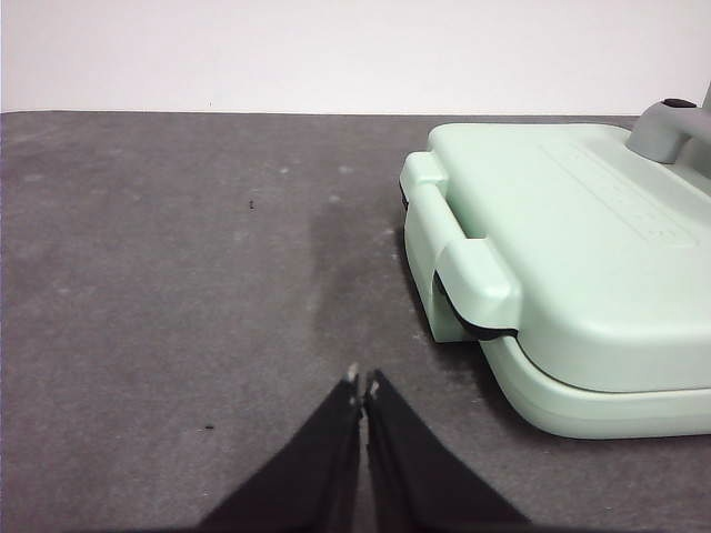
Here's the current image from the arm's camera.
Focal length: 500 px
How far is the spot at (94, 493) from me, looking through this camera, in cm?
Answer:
The spot at (94, 493) sits about 21.9 centimetres away.
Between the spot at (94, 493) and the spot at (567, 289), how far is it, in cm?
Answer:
My estimate is 22.1 centimetres.
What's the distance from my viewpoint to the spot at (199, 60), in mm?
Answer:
The camera is 634 millimetres from the spot at (199, 60).
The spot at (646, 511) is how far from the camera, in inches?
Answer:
8.8 inches, roughly.
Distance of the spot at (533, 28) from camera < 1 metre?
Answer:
yes
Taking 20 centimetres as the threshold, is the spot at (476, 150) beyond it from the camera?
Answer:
yes
